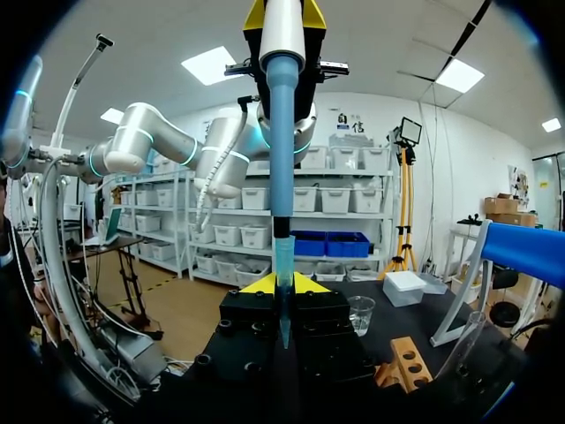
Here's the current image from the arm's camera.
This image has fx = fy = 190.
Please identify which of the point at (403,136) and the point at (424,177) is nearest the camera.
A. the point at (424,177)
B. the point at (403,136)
B
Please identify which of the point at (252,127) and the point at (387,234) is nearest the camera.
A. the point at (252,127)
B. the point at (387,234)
A
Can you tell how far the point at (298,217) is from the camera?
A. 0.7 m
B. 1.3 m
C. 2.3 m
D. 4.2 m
C
